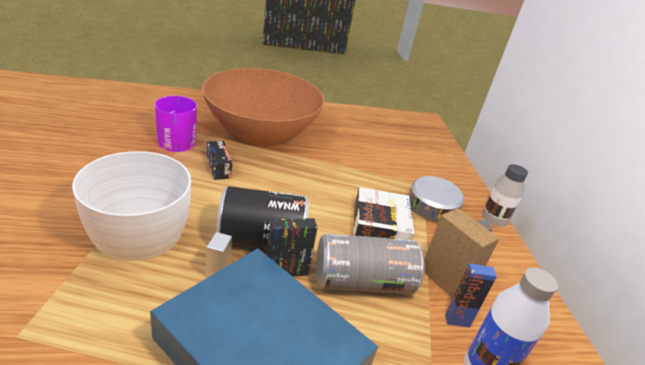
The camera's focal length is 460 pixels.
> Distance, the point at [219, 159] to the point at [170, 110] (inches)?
5.8 in.
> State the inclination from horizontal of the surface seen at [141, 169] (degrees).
86°.
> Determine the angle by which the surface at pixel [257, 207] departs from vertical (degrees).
60°.
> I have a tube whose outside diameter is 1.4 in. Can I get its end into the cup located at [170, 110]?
Yes.
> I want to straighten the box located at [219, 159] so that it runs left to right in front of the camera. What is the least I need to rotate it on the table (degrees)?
69°.
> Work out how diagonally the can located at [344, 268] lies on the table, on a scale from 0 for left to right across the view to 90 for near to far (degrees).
4°.
